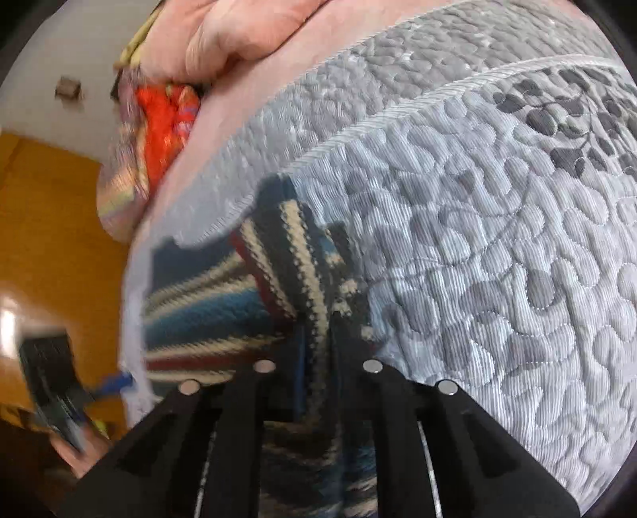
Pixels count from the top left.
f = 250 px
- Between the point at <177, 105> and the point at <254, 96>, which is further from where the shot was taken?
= point at <177, 105>
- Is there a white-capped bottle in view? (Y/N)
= N.
